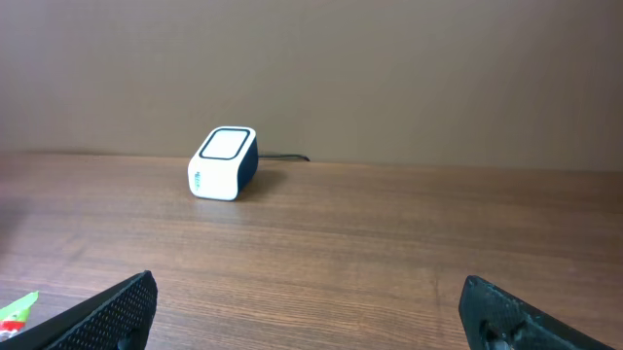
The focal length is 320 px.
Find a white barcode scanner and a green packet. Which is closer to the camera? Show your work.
White barcode scanner: at (224, 161), depth ≈ 50.1 cm
Green packet: at (16, 312), depth ≈ 28.2 cm
Comparison: 28.2 < 50.1
Answer: green packet
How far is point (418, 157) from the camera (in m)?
0.601
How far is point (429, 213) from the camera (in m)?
0.454
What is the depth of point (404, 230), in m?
0.420
